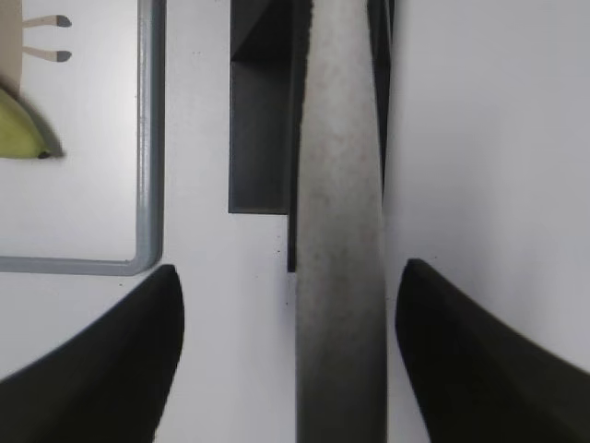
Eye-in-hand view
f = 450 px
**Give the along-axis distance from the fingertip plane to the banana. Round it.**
The banana is 0.10 meters ahead.

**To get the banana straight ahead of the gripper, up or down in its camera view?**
Looks like up.

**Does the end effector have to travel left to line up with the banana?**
Yes.

